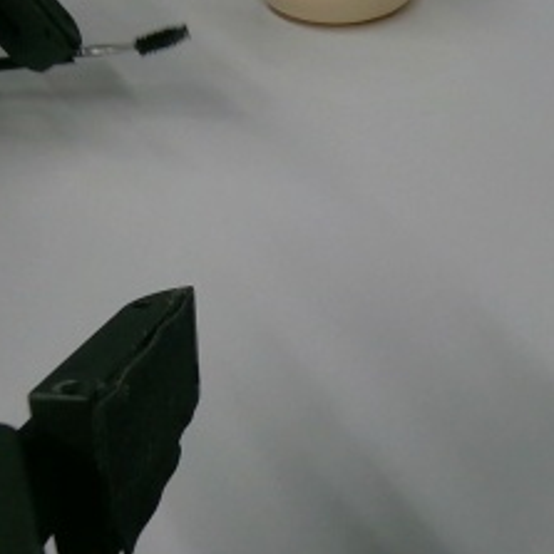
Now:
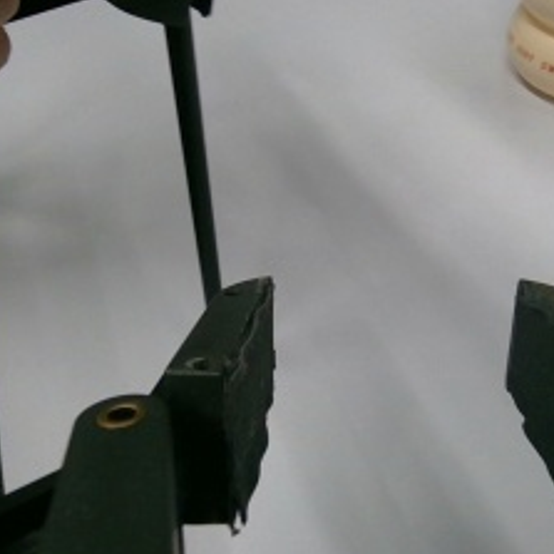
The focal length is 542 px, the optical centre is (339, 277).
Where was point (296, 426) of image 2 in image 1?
[52, 258]
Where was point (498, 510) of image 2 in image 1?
[211, 287]
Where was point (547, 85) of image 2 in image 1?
[285, 6]
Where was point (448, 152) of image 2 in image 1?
[202, 61]
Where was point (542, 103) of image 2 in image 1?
[284, 23]
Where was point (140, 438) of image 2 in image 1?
on the gripper
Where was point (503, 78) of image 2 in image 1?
[254, 6]
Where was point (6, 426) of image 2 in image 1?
out of view
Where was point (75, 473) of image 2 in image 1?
on the gripper
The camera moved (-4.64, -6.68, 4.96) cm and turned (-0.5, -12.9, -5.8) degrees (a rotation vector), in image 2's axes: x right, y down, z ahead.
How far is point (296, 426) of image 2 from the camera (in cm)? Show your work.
Match in image 1: (52, 258)
Lens distortion: small
With the camera's turn undone = (52, 258) rotated by (0.5, 12.9, 5.8) degrees = (197, 234)
Shift in y = 234 - 426 = -192 px
Pixels from centre = 234 - 277 = -43 px
Depth = (focal length * move down - pixels from centre * move ahead) / shift = (542 * (-6.68) - (-43) * 4.96) / (-192) = (-3620.56 - (-213.28)) / (-192) = -3407.28 / (-192) = 17.7 cm
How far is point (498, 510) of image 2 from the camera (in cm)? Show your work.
Match in image 1: (211, 287)
Lens distortion: small
With the camera's turn undone = (211, 287) rotated by (0.5, 12.9, 5.8) degrees = (335, 276)
Shift in y = 276 - 510 = -234 px
Pixels from centre = 276 - 277 = -1 px
Depth = (focal length * move down - pixels from centre * move ahead) / shift = (542 * (-6.68) - (-1) * 4.96) / (-234) = (-3620.56 - (-4.96)) / (-234) = -3615.6 / (-234) = 15.5 cm
